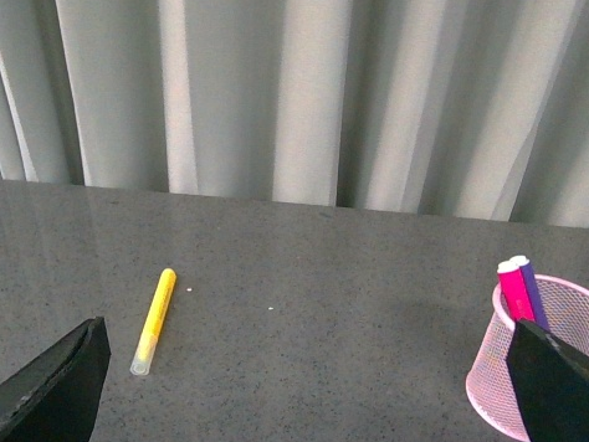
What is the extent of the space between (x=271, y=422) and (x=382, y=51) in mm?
436

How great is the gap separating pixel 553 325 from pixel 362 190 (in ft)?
1.088

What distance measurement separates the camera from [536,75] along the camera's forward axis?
0.579m

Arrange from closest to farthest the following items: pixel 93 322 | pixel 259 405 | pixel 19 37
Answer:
pixel 93 322 → pixel 259 405 → pixel 19 37

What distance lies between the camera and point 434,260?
591 mm

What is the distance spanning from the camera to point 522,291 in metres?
0.341

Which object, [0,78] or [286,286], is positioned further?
[0,78]

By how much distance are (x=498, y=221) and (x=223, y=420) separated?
19.00 inches

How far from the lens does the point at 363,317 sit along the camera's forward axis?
1.605ft

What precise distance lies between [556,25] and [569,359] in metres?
0.565

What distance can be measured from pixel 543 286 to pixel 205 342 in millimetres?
282

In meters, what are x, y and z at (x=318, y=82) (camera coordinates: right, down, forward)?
(0.027, -0.161, 0.586)

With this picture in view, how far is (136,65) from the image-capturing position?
2.023ft

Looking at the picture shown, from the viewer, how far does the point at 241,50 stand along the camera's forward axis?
59.2cm

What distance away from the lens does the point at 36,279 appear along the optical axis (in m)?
0.496

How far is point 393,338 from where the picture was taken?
467 mm

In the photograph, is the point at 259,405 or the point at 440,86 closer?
the point at 259,405

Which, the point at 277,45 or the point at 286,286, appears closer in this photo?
the point at 286,286

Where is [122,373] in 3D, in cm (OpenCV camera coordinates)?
(-14.3, 12.7, 40.0)

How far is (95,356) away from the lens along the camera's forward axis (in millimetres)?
90

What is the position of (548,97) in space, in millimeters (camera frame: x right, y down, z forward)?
(303, -148, 618)

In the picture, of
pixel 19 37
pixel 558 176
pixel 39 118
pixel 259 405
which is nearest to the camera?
pixel 259 405

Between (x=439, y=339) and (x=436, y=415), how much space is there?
0.090m
